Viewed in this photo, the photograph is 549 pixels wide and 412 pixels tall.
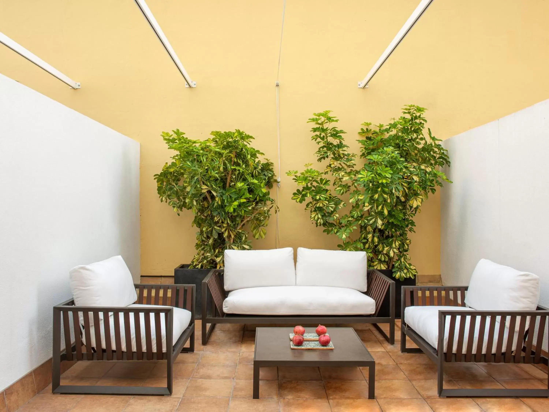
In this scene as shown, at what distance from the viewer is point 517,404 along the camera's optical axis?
2.66m

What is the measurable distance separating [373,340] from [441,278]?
5.76ft

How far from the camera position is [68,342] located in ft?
9.33

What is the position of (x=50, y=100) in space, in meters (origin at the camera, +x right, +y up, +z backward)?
(-1.78, 0.84, -3.04)

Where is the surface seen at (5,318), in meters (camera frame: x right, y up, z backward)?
(-1.76, -0.74, -2.50)

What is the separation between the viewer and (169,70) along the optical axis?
514 centimetres

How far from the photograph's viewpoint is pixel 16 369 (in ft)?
8.52

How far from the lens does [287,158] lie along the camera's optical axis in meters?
5.14

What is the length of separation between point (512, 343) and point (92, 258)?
3.68 meters

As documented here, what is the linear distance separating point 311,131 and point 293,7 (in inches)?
66.7

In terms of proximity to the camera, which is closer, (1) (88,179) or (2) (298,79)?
(1) (88,179)

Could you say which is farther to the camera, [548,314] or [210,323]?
[210,323]

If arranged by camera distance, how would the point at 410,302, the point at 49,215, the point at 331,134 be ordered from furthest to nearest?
the point at 331,134 → the point at 410,302 → the point at 49,215

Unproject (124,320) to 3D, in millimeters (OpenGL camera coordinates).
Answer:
(-1101, -836, -2801)

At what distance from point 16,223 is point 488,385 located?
12.0 feet

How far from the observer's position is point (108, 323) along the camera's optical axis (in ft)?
9.12

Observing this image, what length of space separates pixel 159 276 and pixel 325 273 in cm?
234

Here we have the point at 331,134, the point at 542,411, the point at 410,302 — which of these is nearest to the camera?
the point at 542,411

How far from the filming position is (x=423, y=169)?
444cm

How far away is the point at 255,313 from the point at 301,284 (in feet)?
2.36

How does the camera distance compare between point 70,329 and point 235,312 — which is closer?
point 70,329

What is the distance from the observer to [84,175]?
3611mm

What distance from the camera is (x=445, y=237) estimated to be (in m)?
4.99
